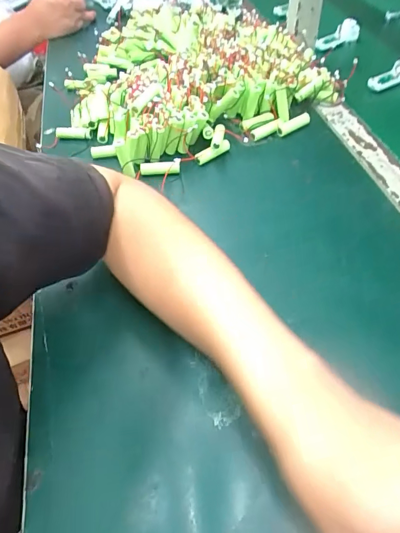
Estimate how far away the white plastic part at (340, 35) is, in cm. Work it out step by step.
Edges: (316, 50), (356, 21)
Actual span ≈ 9.4 cm
Apparent span = sqrt((356 - 316)^2 + (50 - 21)^2) = 49 px
Focal length ≈ 390 px
Depth = focal length * actual span / apparent span = 390 * 9.4 / 49 = 74.8 cm
